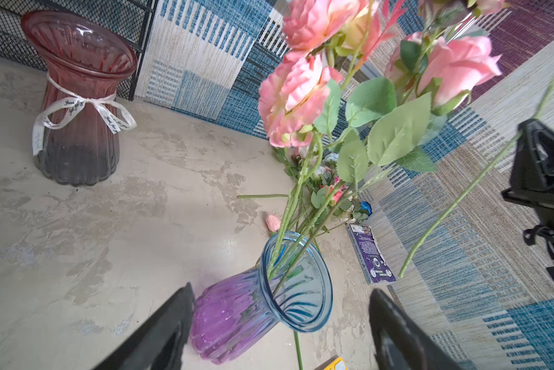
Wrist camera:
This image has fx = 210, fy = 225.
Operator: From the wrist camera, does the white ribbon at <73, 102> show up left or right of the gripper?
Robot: Left, judging by the image.
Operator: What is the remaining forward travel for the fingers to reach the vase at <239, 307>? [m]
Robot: Roughly 0.106 m.
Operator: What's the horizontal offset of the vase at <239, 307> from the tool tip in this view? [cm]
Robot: My estimate is 4.9 cm to the left.
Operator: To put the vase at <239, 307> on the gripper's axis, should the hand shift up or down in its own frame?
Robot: It's down in the gripper's frame.
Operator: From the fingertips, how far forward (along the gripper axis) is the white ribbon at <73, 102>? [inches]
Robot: 8.2 in along the approach axis.
